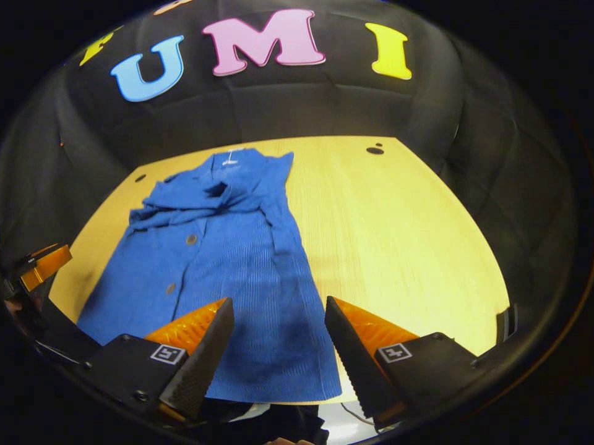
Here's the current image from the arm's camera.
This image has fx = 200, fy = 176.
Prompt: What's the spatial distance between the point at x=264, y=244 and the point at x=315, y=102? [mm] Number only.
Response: 566

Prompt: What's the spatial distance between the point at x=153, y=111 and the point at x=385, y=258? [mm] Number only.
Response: 887

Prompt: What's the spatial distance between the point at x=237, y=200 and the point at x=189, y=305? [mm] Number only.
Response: 220

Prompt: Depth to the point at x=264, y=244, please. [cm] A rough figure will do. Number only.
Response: 29

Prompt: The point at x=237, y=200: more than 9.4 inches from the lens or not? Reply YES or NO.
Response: YES.

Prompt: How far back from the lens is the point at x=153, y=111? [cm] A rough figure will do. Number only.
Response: 49

